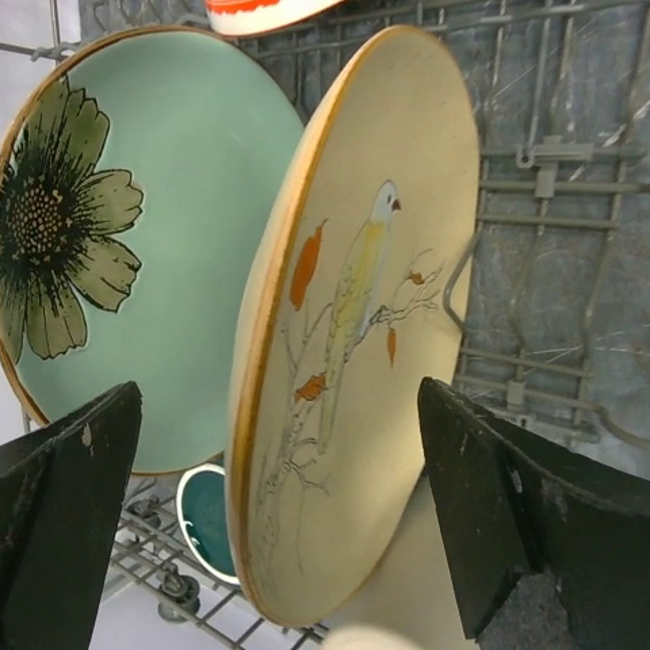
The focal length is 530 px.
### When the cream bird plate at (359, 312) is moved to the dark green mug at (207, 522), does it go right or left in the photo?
left

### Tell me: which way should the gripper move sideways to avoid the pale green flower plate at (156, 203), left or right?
right

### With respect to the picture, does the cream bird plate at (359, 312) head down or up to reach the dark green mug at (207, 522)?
down

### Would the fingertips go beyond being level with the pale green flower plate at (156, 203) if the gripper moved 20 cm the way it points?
Yes

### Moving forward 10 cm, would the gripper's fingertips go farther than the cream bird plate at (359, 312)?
Yes

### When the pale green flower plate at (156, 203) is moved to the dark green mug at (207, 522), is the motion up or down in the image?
down

